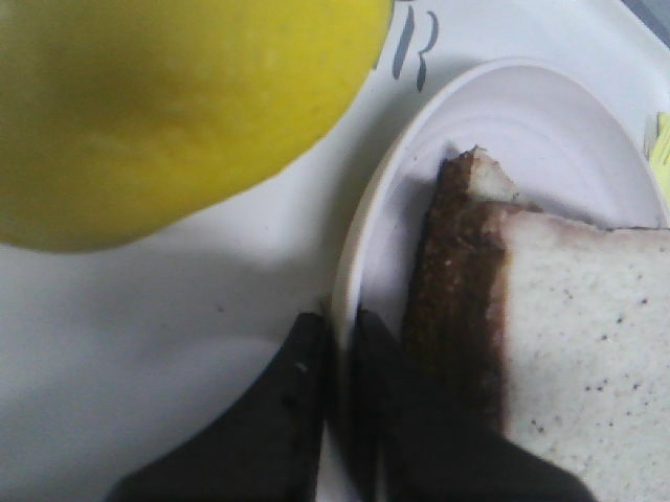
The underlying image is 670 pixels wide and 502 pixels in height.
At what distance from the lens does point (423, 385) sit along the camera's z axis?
3.27 inches

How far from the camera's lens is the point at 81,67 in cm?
6.4

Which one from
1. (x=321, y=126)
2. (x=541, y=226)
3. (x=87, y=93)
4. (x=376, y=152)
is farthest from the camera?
(x=376, y=152)

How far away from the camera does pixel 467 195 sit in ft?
0.474

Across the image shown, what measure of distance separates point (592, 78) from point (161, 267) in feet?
0.819

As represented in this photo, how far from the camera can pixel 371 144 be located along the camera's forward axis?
164mm

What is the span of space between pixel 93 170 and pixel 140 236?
0.034 metres

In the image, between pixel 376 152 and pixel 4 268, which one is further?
pixel 376 152

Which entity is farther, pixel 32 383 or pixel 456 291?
pixel 456 291

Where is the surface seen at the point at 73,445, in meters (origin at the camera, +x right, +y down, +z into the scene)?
(-0.052, 0.044, 0.104)

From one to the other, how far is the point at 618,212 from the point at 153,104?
0.219m

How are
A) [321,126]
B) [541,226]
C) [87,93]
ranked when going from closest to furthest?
1. [87,93]
2. [321,126]
3. [541,226]

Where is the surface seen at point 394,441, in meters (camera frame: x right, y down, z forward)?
(0.008, 0.028, 0.068)

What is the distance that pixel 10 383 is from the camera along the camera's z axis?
97 millimetres

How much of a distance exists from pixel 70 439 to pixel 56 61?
77 millimetres

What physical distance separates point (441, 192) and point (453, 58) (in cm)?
7.0

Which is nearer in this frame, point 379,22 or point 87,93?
point 87,93

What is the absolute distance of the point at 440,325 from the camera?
13.7cm

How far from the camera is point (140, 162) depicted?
0.237ft

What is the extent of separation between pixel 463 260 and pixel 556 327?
0.029 meters

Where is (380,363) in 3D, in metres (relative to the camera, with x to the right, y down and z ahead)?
(0.008, 0.024, 0.091)

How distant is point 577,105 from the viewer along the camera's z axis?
0.190m

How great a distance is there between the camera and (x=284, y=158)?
0.291 ft
